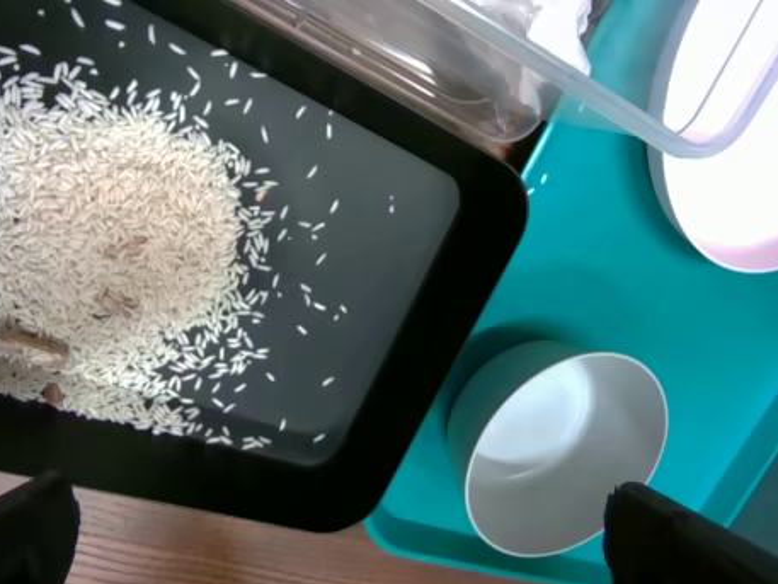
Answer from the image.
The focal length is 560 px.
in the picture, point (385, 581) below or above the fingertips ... below
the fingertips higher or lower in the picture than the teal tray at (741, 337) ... lower
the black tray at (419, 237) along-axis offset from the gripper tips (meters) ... 0.185
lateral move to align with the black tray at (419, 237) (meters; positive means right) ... +0.037
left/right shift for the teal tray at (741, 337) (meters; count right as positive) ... +0.262
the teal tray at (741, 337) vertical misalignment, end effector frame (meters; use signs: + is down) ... +0.105
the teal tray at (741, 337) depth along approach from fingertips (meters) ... 0.246
